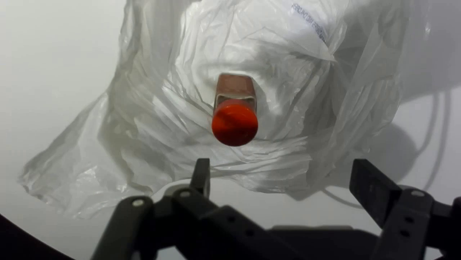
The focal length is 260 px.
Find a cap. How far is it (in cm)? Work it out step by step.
Pixel: (234, 123)
Edge pixels: (232, 146), (237, 99)
Span in pixels = √((237 − 232)² + (146 − 99)²) = 47 px
Real span ≈ 4.4 cm
Distance = focal length × real span ÷ span in pixels = 260 × 4.4 ÷ 47 = 24.3 cm
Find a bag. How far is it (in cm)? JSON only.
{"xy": [316, 48], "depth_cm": 30.1}
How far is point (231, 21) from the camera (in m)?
0.296
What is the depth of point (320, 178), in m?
0.351
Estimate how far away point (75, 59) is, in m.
0.325
